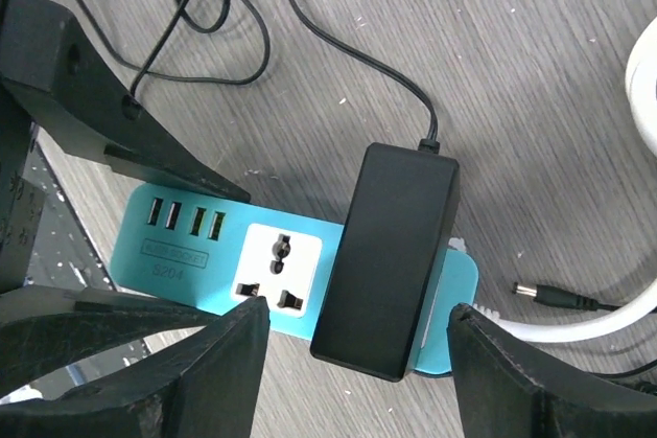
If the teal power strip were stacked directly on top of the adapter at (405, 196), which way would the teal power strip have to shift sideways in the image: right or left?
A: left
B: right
B
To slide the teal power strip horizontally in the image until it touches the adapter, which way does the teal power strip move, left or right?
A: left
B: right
B
